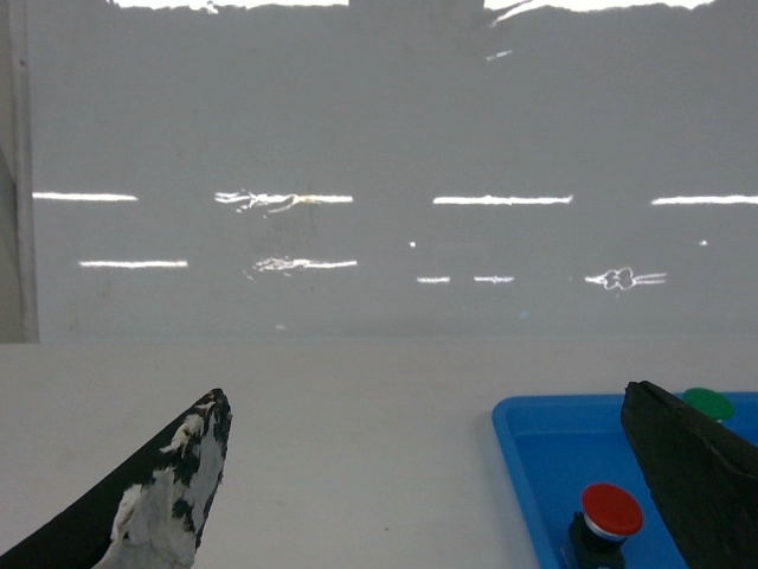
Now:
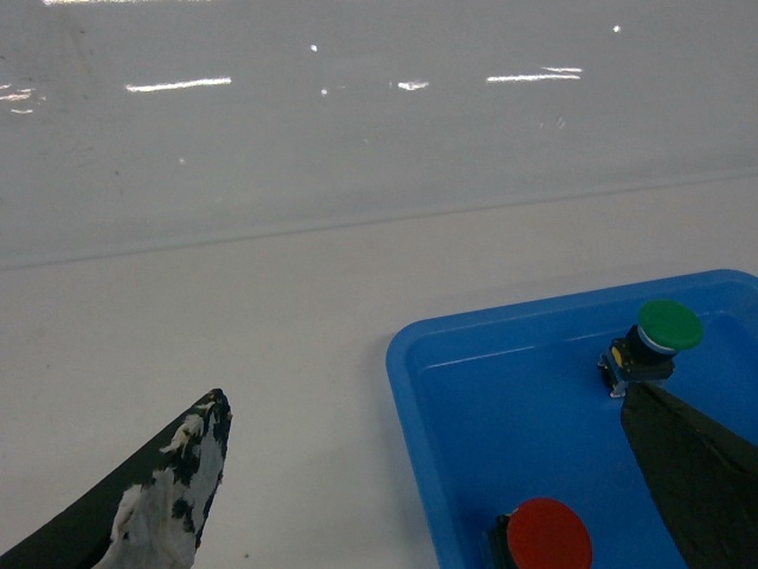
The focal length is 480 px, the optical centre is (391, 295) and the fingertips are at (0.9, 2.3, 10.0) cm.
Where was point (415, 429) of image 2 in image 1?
[513, 457]
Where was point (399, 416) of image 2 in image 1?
[502, 452]
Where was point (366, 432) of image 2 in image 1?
[474, 467]
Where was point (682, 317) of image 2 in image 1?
[718, 400]
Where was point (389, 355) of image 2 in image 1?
[494, 413]
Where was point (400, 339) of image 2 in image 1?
[502, 405]
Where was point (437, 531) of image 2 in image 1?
[532, 528]
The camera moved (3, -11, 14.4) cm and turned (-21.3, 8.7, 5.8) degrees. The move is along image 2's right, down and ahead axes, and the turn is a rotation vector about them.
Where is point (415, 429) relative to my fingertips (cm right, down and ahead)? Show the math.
In image 1: (513, 457)
Lens distortion: small
With the camera's turn undone = (513, 457) rotated by (21.3, -8.7, -5.8) degrees = (439, 263)
Disparity in y = 263 - 429 = -166 px
Pixels from centre = 263 - 295 = -32 px
Depth = (focal length * move down - pixels from centre * move ahead) / disparity = (480 * (-11) - (-32) * 14.4) / (-166) = (-5280 - (-460.8)) / (-166) = -4819.2 / (-166) = 29.0 cm
Right of the camera = (x - centre x) * depth / focal length = (415 - 391) * 29.0 / 480 = 1.4 cm
Down from the camera = (y - centre y) * depth / focal length = (429 - 295) * 29.0 / 480 = 8.1 cm
Offset = (right, down, depth) - fingertips = (1.4, 8.1, 29.0) - (0.9, 2.3, 10.0) = (0.5, 5.8, 19.0) cm
Between the fingers? no
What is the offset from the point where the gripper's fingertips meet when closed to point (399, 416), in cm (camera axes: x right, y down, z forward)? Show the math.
In image 1: (502, 452)
Lens distortion: small
With the camera's turn undone = (502, 452) rotated by (21.3, -8.7, -5.8) degrees = (429, 259)
Disparity in y = 259 - 416 = -157 px
Pixels from centre = 259 - 295 = -36 px
Depth = (focal length * move down - pixels from centre * move ahead) / disparity = (480 * (-11) - (-36) * 14.4) / (-157) = (-5280 - (-518.4)) / (-157) = -4761.6 / (-157) = 30.3 cm
Right of the camera = (x - centre x) * depth / focal length = (399 - 391) * 30.3 / 480 = 0.5 cm
Down from the camera = (y - centre y) * depth / focal length = (416 - 295) * 30.3 / 480 = 7.6 cm
Offset = (right, down, depth) - fingertips = (0.5, 7.6, 30.3) - (0.9, 2.3, 10.0) = (-0.4, 5.3, 20.3) cm
Between the fingers? no
